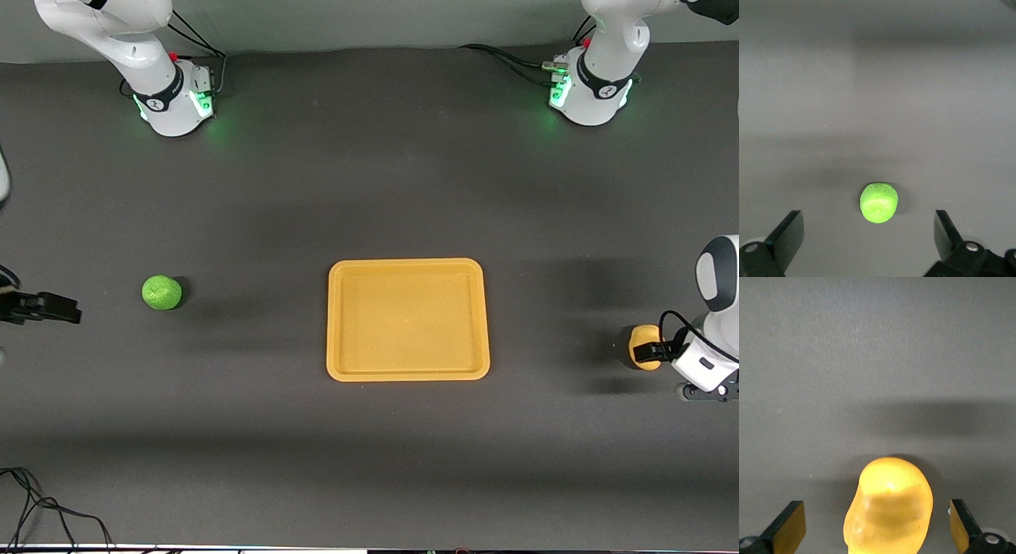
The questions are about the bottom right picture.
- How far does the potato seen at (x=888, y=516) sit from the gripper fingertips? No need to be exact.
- About 0.01 m straight-line.
